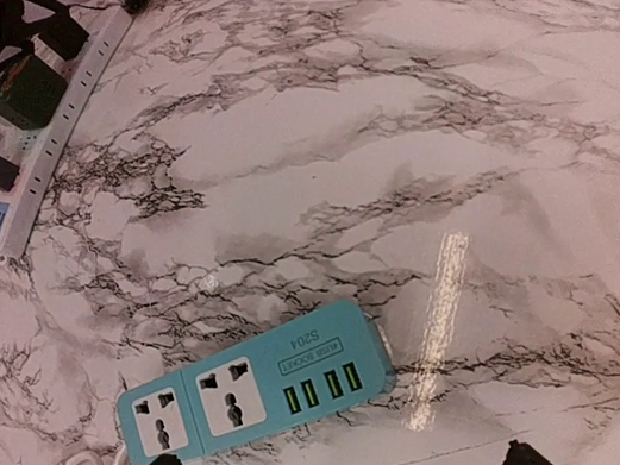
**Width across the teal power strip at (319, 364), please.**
4.7 cm

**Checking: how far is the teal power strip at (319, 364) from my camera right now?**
18.9 cm

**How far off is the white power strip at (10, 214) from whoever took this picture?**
30.4 cm

